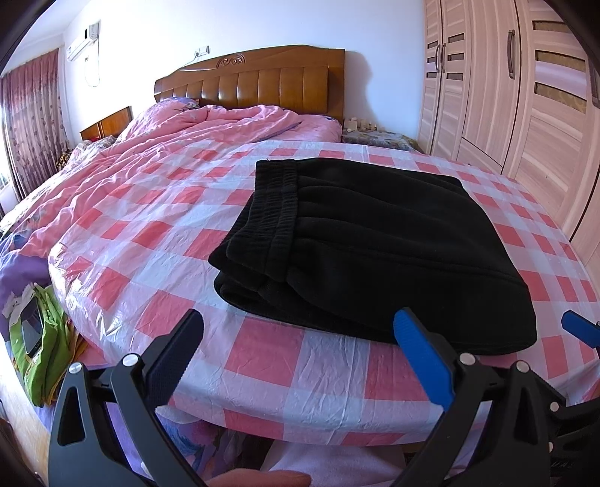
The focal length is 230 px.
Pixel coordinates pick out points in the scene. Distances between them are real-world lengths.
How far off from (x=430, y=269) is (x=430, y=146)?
5.063 ft

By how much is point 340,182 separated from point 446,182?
0.17 meters

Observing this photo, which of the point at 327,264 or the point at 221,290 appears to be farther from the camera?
the point at 221,290

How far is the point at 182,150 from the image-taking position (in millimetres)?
562

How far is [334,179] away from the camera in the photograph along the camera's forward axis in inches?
9.85

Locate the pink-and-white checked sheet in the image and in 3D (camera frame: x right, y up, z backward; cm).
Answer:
[157,232], at (-21.5, 2.2, -30.6)

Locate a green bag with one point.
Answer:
(41, 348)

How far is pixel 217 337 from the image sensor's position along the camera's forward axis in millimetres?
187

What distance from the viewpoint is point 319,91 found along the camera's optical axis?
54.17 inches

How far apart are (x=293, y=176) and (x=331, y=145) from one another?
0.36 meters

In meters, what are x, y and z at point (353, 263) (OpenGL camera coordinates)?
(0.038, -0.012, -0.157)

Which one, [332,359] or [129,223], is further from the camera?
[129,223]

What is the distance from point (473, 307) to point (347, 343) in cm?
10.7

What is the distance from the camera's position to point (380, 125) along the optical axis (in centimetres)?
158.9

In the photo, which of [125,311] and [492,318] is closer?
[492,318]

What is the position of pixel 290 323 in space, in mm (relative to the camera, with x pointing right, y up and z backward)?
(-7, -66, -192)

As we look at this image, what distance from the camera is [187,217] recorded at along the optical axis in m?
0.33

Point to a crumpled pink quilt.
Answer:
[176, 146]

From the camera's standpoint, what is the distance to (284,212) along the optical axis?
199 mm

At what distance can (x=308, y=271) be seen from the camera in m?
0.16
